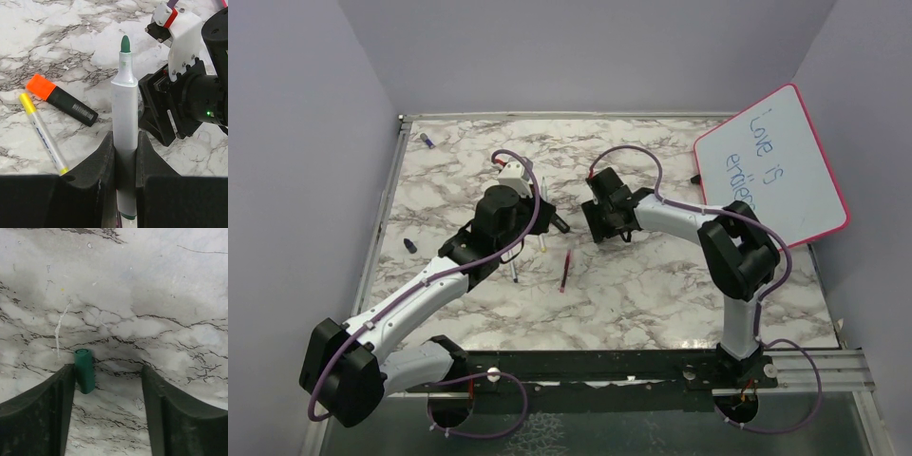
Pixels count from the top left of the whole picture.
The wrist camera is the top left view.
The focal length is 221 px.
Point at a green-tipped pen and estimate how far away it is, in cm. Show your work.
Location: (124, 106)
Edge pixels: (112, 128), (137, 127)
Apparent size = sqrt((137 - 112)^2 + (128 - 127)^2) = 25 px
Actual size ≈ 1.2 cm
Distance from the camera = focal length * actual size / apparent size = 221 * 1.2 / 25 = 10.6 cm
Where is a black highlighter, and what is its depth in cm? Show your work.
Location: (69, 106)
Edge pixels: (29, 80), (95, 121)
Apparent size = sqrt((95 - 29)^2 + (121 - 80)^2) = 78 px
Actual size ≈ 10.6 cm
Distance from the camera = focal length * actual size / apparent size = 221 * 10.6 / 78 = 30.0 cm
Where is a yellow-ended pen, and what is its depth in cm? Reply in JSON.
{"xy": [43, 133], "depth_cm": 29.7}
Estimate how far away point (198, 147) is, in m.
0.399
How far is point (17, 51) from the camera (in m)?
0.319
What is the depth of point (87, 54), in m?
0.363
